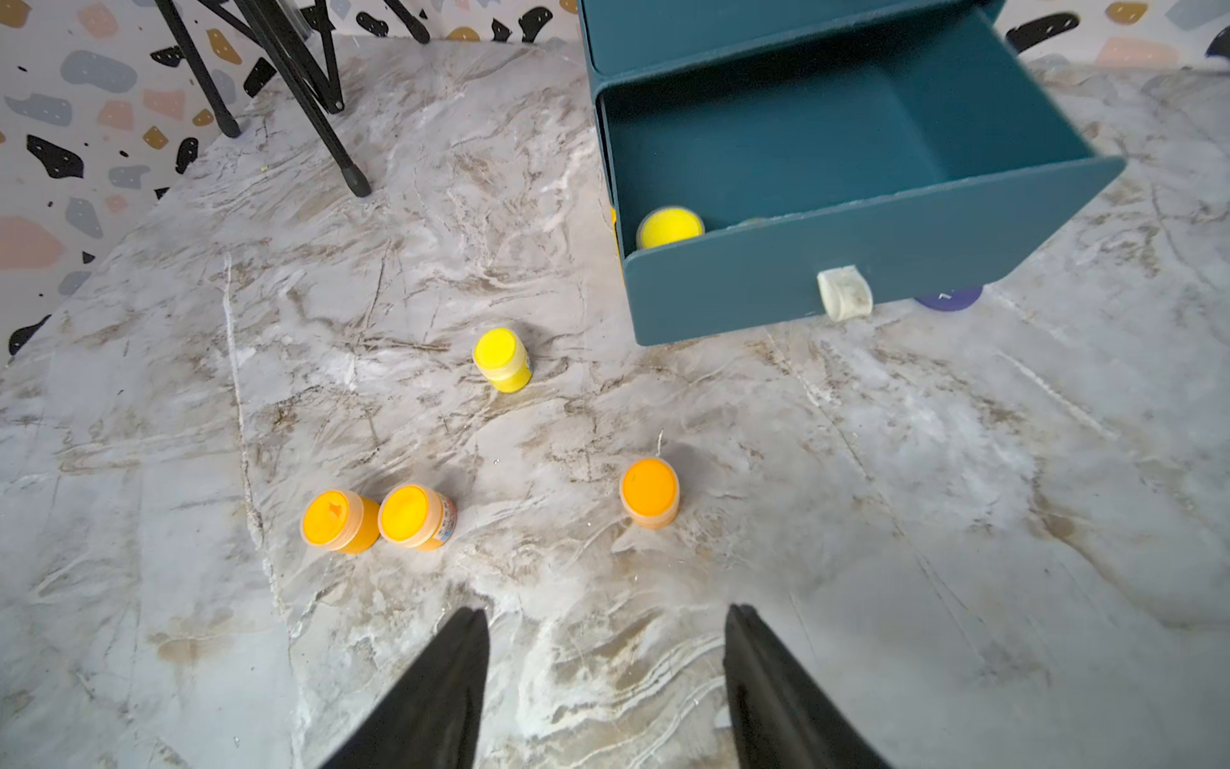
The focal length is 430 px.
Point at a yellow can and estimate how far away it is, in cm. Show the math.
Pixel: (501, 359)
Edge pixels: (484, 334), (523, 386)
Size in pixels = sqrt((523 - 484)^2 + (386 - 334)^2) = 65 px
True size ≈ 4.3 cm
Distance = focal length * true size / size in pixels = 430 * 4.3 / 65 = 28.4 cm
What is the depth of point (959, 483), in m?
0.246
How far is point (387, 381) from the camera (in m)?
0.336
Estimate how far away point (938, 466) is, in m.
0.251
